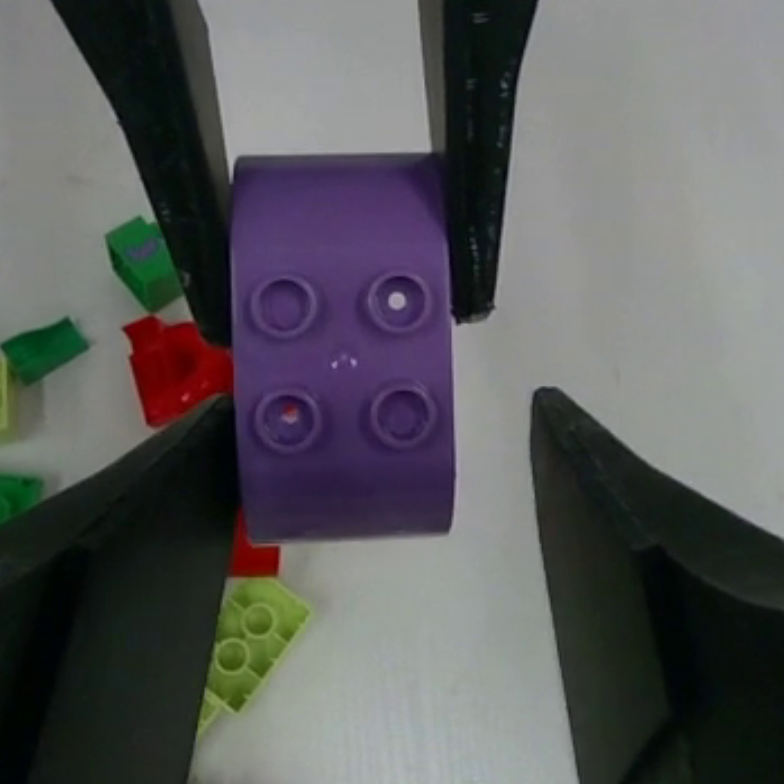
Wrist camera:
1. Pulling a string tight with the red lego at (x=180, y=371) as the anchor and the purple two-by-four brick at (x=335, y=236) as the far end, which way does it stretch in the image, right or left?
right
2. Which arrow key, left or right, moves a cursor on this image from the purple two-by-four brick at (x=335, y=236) toward the red lego at (x=180, y=371)?
left
3. When painting this scene from back to front, would the red lego at (x=180, y=371) be painted after the purple two-by-four brick at (x=335, y=236)?
no
4. A laser rangefinder at the camera fires one pulse that strikes both the red lego at (x=180, y=371) and the purple two-by-four brick at (x=335, y=236). Does the reflection off the red lego at (x=180, y=371) come back earlier?
no
5. If you swept your eyes up from the bottom edge of the picture, which of the purple two-by-four brick at (x=335, y=236) or the red lego at (x=180, y=371) would you come to first?
the red lego
6. Once the picture is rotated 180 degrees, which would have the smaller top-origin y pixel value, the red lego at (x=180, y=371) or the purple two-by-four brick at (x=335, y=236)?
the red lego
